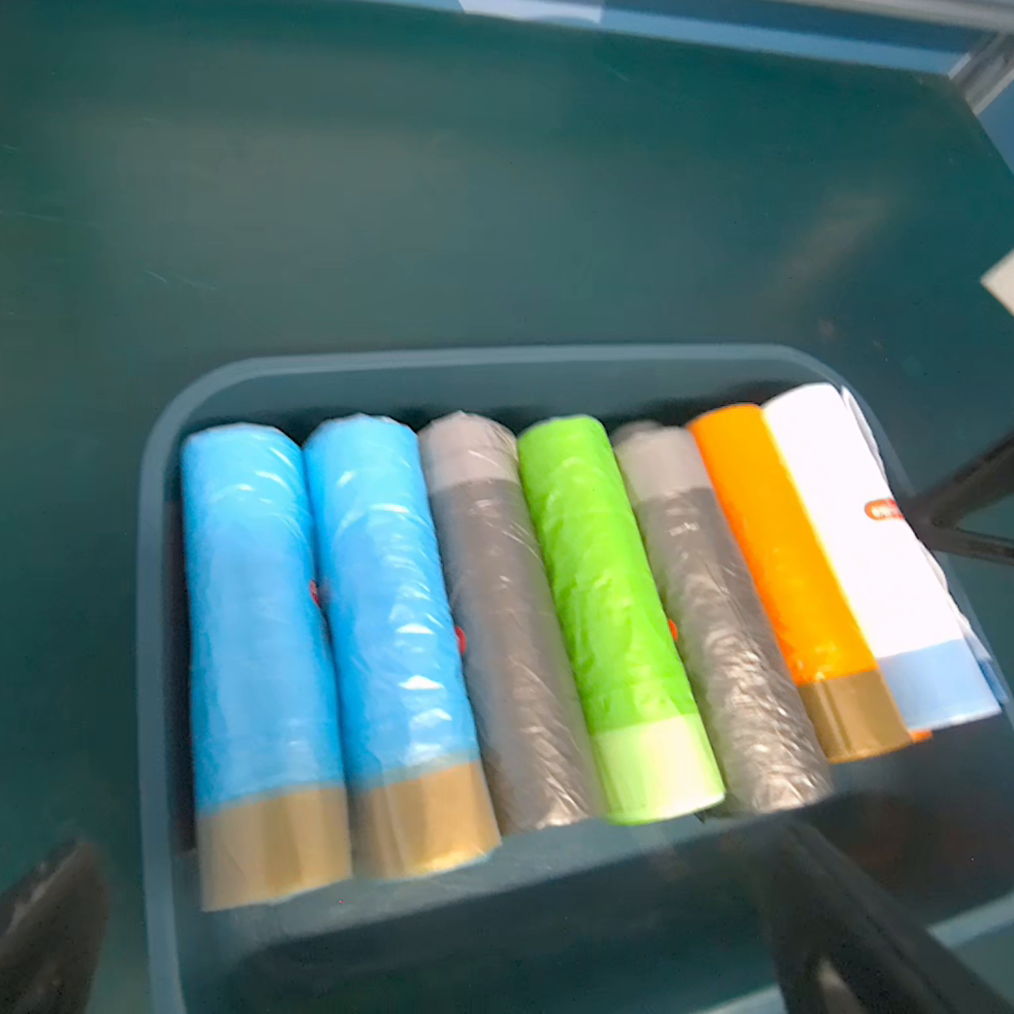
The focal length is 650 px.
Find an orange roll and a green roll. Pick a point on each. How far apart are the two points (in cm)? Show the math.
Orange roll: at (848, 700), depth ~ 25.1 cm
Green roll: at (654, 757), depth ~ 22.8 cm
Offset in the image plane ~ 8.4 cm
Depth offset = 25.1 - 22.8 = 2.3 cm
Distance = sqrt(offset in the image plane**2 + depth offset**2) = sqrt(8.4**2 + 2.3**2) = 8.7 cm
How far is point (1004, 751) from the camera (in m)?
0.276
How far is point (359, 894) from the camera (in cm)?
26.2
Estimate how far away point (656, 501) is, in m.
0.274
